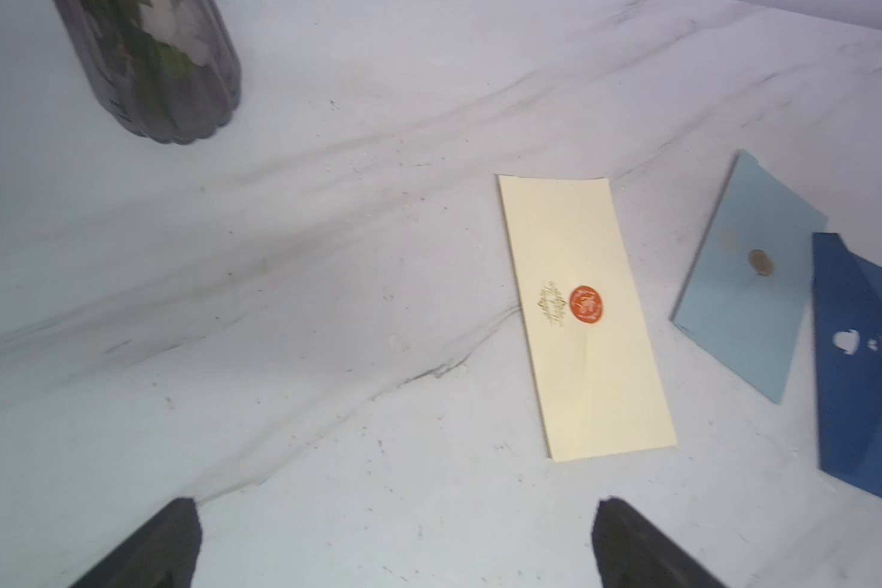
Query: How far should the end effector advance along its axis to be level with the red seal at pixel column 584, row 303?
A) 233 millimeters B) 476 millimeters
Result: A)
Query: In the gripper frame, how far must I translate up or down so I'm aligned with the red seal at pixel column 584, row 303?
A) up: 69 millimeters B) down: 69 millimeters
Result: B)
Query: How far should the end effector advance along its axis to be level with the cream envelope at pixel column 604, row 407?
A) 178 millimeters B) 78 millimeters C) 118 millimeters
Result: A)
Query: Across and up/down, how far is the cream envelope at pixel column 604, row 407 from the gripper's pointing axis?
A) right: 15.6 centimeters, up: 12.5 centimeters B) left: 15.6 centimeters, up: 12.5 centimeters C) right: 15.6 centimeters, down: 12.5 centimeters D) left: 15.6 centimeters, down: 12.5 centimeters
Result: C)
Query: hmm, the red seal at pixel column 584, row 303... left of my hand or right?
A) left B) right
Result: B)
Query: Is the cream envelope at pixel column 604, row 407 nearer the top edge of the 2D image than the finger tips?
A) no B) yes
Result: B)
